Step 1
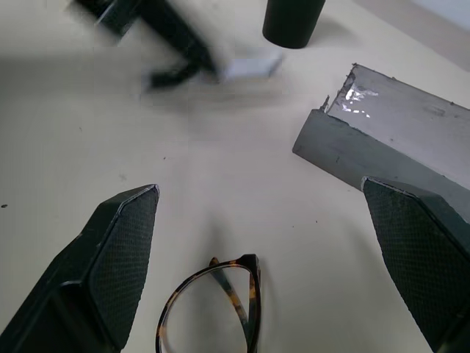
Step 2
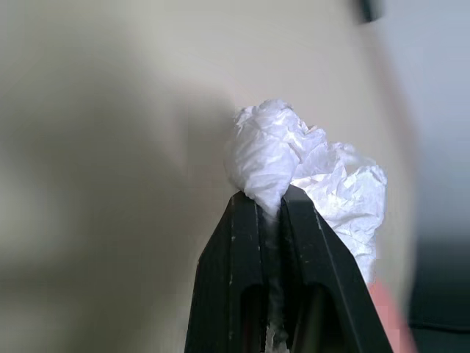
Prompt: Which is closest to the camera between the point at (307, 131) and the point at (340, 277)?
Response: point at (340, 277)

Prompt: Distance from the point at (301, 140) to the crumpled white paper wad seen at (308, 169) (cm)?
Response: 1.3

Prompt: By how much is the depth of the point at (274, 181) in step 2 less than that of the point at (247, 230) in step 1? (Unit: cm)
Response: 8.9

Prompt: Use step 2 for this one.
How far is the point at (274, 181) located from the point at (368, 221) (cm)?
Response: 6.2

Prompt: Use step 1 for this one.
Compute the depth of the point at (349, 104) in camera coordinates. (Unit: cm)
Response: 26.2

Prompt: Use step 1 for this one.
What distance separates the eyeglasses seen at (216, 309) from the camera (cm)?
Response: 13.5

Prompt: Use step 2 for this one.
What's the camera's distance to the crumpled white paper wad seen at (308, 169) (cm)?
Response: 10.2

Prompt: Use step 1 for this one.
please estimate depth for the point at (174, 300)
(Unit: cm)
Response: 13.5

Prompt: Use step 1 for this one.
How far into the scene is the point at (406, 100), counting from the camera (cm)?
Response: 24.6

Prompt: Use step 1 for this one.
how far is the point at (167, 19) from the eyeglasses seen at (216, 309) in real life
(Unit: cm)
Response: 16.8

